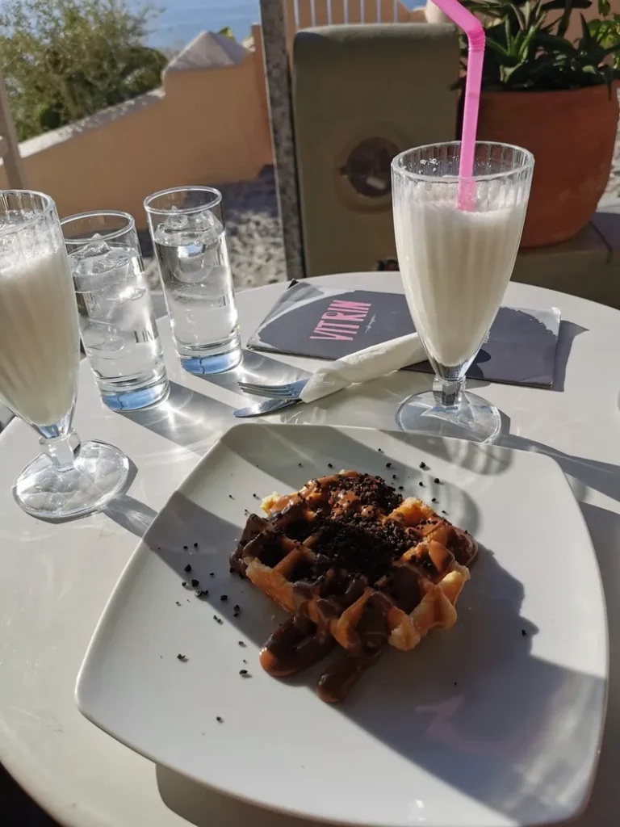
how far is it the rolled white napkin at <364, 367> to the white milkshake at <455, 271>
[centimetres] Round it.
12 cm

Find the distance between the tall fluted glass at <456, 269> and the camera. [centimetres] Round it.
67 cm

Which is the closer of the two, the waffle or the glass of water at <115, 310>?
the waffle

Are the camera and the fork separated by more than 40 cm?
yes

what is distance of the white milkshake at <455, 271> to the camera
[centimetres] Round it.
68 cm

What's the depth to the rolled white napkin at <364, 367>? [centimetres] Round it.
76 cm

